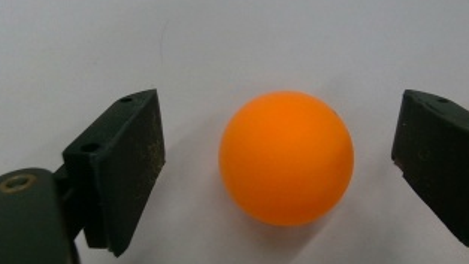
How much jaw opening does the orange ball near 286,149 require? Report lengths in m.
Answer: Approx. 0.037 m.
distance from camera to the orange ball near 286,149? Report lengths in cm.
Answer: Approx. 8.3 cm.
